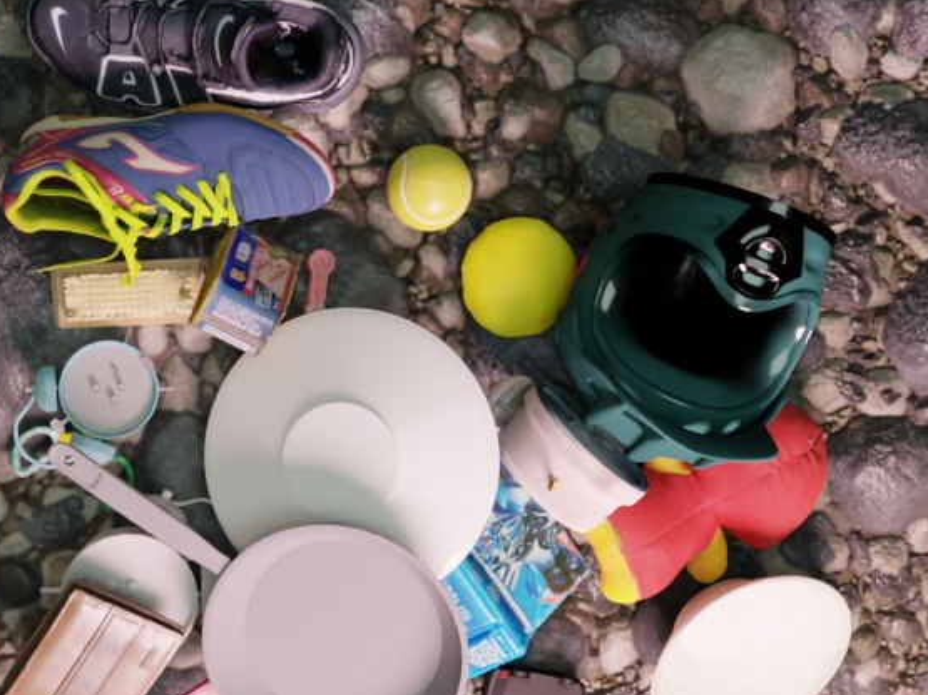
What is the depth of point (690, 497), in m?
1.18
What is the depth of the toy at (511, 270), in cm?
120.6
